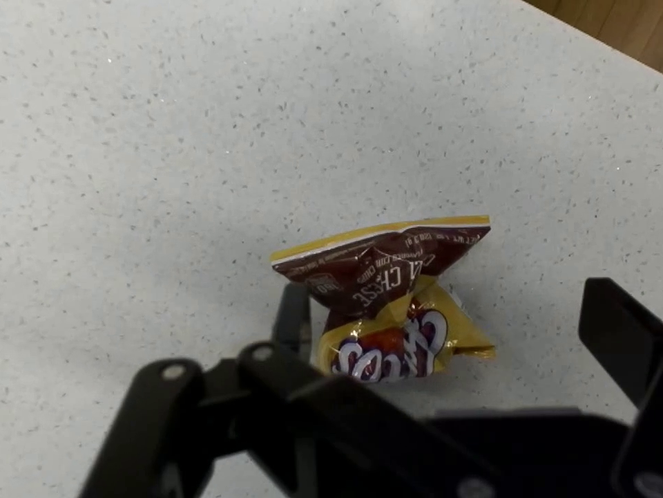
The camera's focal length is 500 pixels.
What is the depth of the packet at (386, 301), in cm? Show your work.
Physical span ~ 8.6 cm
Opposite edges: (378, 225), (396, 378)
Apparent span = sqrt((396 - 378)**2 + (378 - 225)**2) = 154 px
Depth = focal length * physical span / apparent span = 500 * 8.6 / 154 = 27.9 cm
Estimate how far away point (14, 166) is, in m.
0.297
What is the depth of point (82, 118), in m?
0.293
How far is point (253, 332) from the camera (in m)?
0.337
